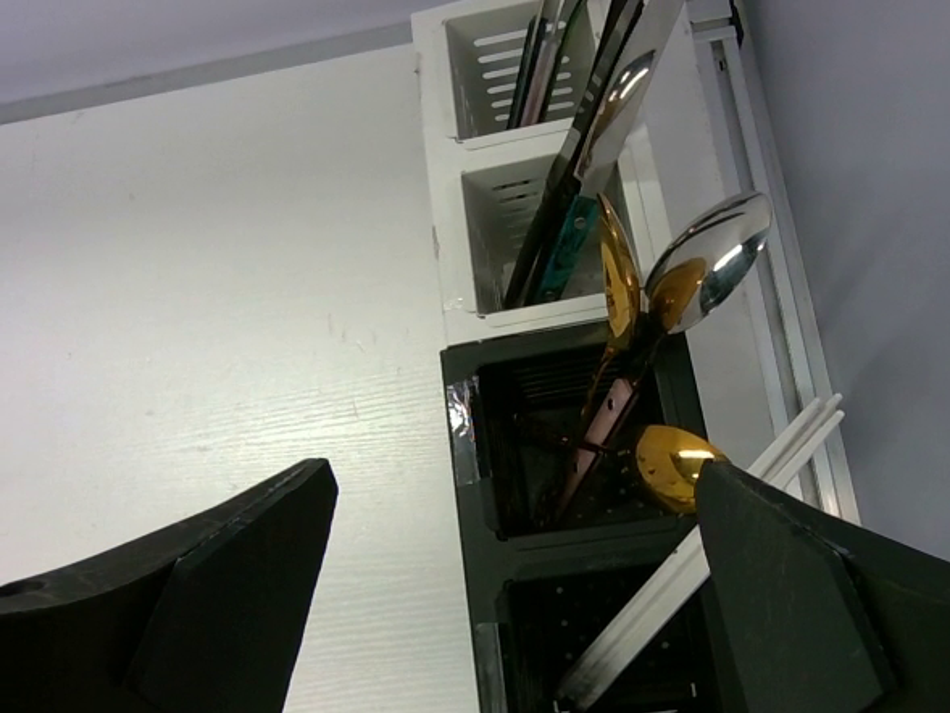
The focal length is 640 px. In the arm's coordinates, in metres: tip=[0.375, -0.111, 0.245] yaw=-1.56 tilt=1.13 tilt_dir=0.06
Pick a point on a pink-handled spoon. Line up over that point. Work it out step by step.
Pink-handled spoon: at (605, 421)
Spot straight below the gripper: (562, 521)
Offset right in the picture: about 0.023 m
Offset up in the picture: about 0.042 m
Picture right, in the arm's axes = (cos(yaw), sin(yaw)) = (cos(-1.56), sin(-1.56)) = (0.011, -1.000)
Picture up, in the arm's axes = (-sin(yaw), cos(yaw)) = (1.000, 0.011)
Move = offset right * picture right + offset up * picture up = 0.023 * (0.011, -1.000) + 0.042 * (1.000, 0.011) = (0.042, -0.023) m
New position = tip + move = (0.375, -0.111) + (0.042, -0.023) = (0.417, -0.134) m
Length of the move = sqrt(0.042^2 + (-0.023)^2) = 0.048 m
Lined up before moving (within 0.02 m)? 0.048 >= 0.02, so no
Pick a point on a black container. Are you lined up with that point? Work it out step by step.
Black container: at (476, 484)
Spot straight below the gripper: (562, 521)
Offset right in the picture: about -0.031 m
Offset up in the picture: about 0.010 m
Picture right, in the arm's axes = (cos(yaw), sin(yaw)) = (cos(-1.56), sin(-1.56)) = (0.011, -1.000)
Picture up, in the arm's axes = (-sin(yaw), cos(yaw)) = (1.000, 0.011)
Move = offset right * picture right + offset up * picture up = -0.031 * (0.011, -1.000) + 0.010 * (1.000, 0.011) = (0.010, 0.031) m
New position = tip + move = (0.375, -0.111) + (0.010, 0.031) = (0.385, -0.080) m
Length of the move = sqrt(0.010^2 + 0.031^2) = 0.033 m
Lined up (within 0.02 m)? 0.033 >= 0.02, so no
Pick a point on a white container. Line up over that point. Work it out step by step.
White container: at (452, 210)
Spot straight below the gripper: (562, 521)
Offset right in the picture: about -0.043 m
Offset up in the picture: about 0.138 m
Picture right, in the arm's axes = (cos(yaw), sin(yaw)) = (cos(-1.56), sin(-1.56)) = (0.011, -1.000)
Picture up, in the arm's axes = (-sin(yaw), cos(yaw)) = (1.000, 0.011)
Move = offset right * picture right + offset up * picture up = -0.043 * (0.011, -1.000) + 0.138 * (1.000, 0.011) = (0.138, 0.045) m
New position = tip + move = (0.375, -0.111) + (0.138, 0.045) = (0.513, -0.066) m
Length of the move = sqrt(0.138^2 + 0.045^2) = 0.145 m
Lined up before moving (within 0.02 m)? 0.145 >= 0.02, so no
